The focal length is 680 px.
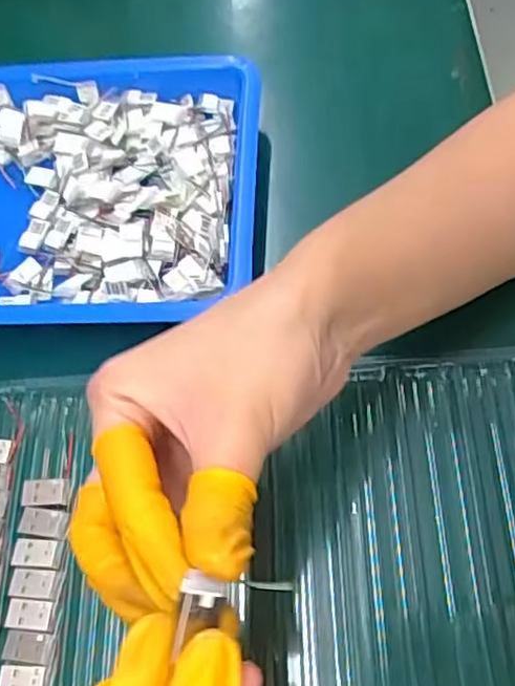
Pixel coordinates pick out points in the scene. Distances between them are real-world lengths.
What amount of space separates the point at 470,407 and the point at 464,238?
0.263 ft

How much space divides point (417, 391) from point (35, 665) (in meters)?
0.20

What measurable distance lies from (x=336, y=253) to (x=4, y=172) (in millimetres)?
239

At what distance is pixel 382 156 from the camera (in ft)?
1.28

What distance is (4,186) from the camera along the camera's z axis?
1.287ft

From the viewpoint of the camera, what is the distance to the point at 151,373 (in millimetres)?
220

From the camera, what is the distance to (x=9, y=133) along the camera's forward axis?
39.9 centimetres

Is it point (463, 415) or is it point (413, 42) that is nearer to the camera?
point (463, 415)

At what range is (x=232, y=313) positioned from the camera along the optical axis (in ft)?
0.74

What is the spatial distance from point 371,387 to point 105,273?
5.57 inches

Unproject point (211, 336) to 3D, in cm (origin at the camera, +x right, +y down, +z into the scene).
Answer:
(-1.5, -0.1, 22.2)

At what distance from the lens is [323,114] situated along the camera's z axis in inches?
15.77

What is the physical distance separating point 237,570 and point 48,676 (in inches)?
5.36

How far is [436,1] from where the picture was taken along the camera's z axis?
442mm

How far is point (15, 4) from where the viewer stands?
516 millimetres

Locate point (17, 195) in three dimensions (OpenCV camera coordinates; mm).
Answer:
(-131, -78, 386)

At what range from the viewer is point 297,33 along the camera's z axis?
43.1 cm

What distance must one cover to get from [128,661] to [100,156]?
0.29m

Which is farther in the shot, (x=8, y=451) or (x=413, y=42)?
(x=413, y=42)

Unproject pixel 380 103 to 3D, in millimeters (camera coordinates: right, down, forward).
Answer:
(70, -133, 401)
